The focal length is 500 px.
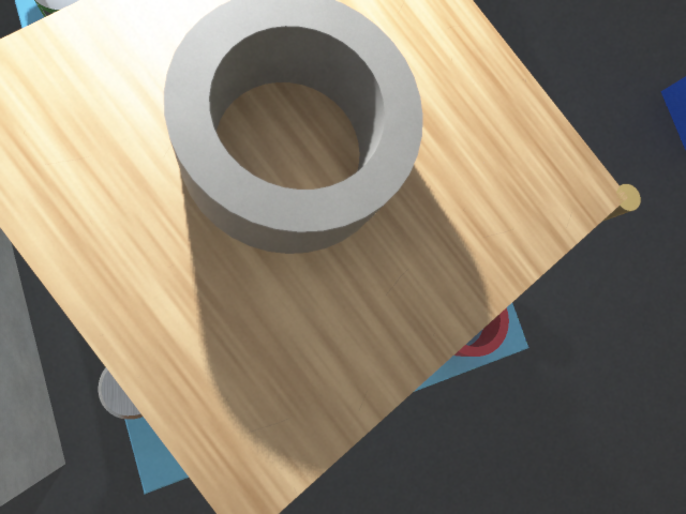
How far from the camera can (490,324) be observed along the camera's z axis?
0.70 m

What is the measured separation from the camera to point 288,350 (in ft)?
0.79

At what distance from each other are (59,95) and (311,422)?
0.20 metres

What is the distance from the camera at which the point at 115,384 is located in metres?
0.50

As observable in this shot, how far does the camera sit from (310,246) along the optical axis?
0.778 feet

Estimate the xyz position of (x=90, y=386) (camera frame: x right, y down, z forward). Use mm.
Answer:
(-672, 344, 1318)

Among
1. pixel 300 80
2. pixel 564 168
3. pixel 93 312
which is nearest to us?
pixel 93 312

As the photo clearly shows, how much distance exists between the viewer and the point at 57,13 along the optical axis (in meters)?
0.25

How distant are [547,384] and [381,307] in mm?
1523

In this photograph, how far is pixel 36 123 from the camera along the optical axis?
0.776 feet

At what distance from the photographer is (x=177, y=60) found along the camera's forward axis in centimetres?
20.6

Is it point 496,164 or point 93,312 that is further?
point 496,164

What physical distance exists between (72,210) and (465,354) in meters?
0.54

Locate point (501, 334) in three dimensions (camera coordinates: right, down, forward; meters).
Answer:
(0.215, 0.105, 0.672)

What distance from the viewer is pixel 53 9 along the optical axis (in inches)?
22.79

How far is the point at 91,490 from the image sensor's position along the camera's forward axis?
127.4 centimetres

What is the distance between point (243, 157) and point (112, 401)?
0.36 m

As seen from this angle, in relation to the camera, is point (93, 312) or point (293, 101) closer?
point (93, 312)

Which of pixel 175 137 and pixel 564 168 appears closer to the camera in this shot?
pixel 175 137

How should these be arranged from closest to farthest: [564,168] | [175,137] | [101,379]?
[175,137]
[564,168]
[101,379]

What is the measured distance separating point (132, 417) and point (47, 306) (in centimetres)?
101.9

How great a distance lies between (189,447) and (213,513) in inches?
50.42

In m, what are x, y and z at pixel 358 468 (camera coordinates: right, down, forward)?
(0.045, 0.607, 1.419)
